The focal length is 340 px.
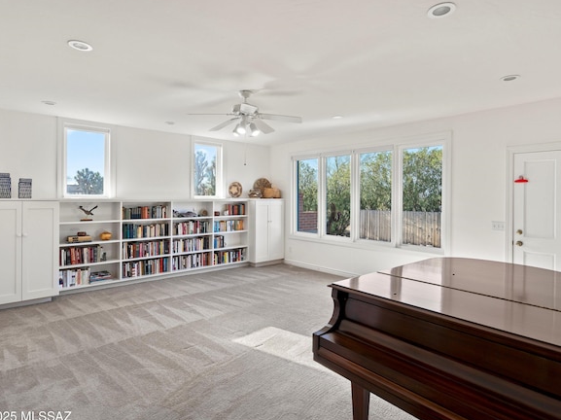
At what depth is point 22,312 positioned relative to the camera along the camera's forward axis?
413 centimetres

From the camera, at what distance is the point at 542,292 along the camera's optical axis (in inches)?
73.2

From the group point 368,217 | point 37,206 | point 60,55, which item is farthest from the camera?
point 368,217

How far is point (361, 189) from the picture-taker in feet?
19.1

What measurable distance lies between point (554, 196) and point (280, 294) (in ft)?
11.7

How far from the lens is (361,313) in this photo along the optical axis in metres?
1.83

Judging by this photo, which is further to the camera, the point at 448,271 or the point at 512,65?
the point at 512,65

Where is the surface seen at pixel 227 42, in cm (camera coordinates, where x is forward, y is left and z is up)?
(247, 39, 124)

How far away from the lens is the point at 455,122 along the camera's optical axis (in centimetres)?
449

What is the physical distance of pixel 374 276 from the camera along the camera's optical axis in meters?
2.16

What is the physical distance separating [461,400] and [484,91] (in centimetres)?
332

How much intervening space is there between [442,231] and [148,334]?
398 cm

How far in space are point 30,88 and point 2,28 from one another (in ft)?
5.02

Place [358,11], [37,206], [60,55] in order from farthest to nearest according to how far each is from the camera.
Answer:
[37,206], [60,55], [358,11]

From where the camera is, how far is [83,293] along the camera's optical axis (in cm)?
495

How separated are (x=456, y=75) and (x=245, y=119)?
2140mm

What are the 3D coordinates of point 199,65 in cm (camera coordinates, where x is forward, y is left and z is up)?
(291, 70, 126)

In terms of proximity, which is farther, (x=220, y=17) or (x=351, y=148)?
(x=351, y=148)

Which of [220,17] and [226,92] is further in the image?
[226,92]

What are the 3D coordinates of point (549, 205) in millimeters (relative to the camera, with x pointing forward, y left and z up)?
(3730, -3059, 51)

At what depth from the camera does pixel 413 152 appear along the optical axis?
5.04 metres

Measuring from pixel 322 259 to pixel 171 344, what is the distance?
11.9 ft

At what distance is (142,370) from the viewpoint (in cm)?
273
